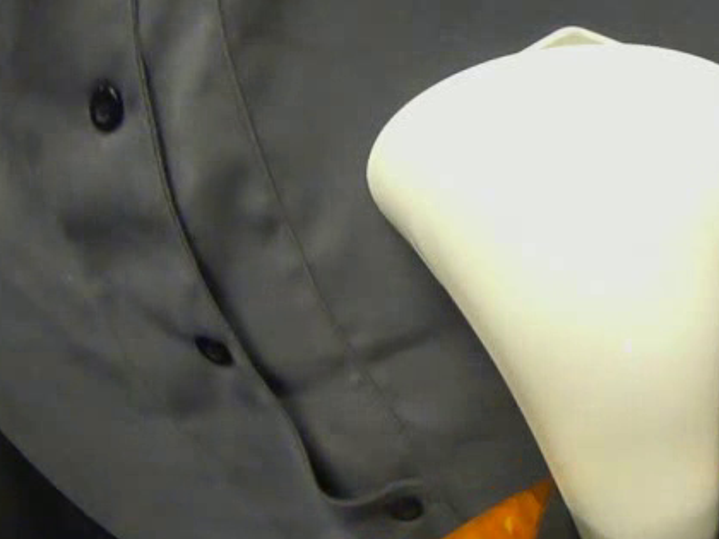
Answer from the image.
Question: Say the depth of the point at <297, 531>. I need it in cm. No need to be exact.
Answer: Looks like 26 cm.

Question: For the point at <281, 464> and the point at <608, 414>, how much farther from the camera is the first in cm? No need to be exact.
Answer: Looks like 13 cm.

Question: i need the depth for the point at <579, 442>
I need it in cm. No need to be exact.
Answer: It's roughly 11 cm from the lens.

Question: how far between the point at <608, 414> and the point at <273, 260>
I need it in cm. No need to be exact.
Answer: Close to 12 cm.

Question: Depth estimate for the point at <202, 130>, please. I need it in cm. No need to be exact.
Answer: Maybe 17 cm.

